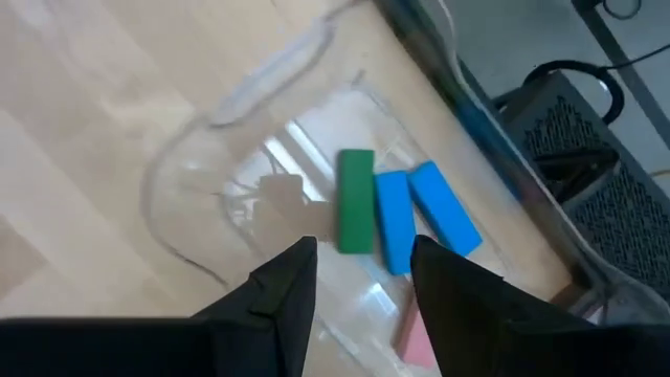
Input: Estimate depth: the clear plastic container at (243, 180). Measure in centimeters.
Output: ~24.5 cm
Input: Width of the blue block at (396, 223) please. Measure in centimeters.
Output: ~2.5 cm
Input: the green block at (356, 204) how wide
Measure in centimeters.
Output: ~2.5 cm
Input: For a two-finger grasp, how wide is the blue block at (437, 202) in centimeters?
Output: ~2.7 cm
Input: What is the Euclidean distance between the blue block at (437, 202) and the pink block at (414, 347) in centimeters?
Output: ~10.9 cm
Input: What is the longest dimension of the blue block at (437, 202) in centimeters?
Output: ~7.6 cm
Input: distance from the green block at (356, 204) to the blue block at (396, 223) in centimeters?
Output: ~3.2 cm
